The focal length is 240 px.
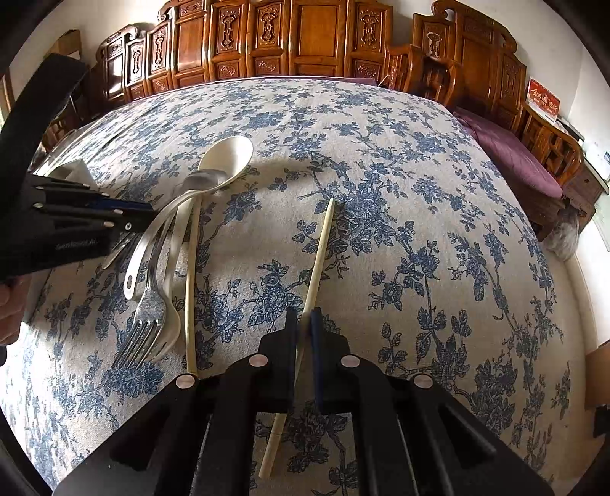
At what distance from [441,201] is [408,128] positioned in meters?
0.17

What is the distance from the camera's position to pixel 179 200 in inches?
6.22

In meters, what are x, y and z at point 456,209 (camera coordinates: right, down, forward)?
(0.147, -0.047, 0.188)

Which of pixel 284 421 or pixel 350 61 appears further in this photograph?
pixel 350 61

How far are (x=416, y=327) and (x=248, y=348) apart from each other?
3.92 inches

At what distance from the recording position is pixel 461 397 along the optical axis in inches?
3.87

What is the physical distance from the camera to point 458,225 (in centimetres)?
17.6

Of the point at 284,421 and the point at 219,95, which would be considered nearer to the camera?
the point at 284,421

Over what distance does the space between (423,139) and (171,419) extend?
0.37 metres

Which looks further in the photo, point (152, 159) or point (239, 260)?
point (152, 159)

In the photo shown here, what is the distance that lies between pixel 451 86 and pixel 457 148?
381 millimetres

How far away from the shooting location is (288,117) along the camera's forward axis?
28.8 cm

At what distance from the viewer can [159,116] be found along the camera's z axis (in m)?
0.35

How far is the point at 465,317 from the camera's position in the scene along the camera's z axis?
12.8cm

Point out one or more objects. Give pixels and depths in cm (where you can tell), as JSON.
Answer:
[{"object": "cream chopstick", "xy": [191, 282], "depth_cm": 13.9}, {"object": "purple-cushioned bench", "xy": [511, 153]}, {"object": "fork", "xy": [139, 328], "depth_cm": 11.7}]

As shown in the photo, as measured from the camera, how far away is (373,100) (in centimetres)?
35.9

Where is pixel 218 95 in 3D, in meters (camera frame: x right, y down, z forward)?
(-0.178, -0.339, 0.383)

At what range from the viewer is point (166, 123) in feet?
1.03
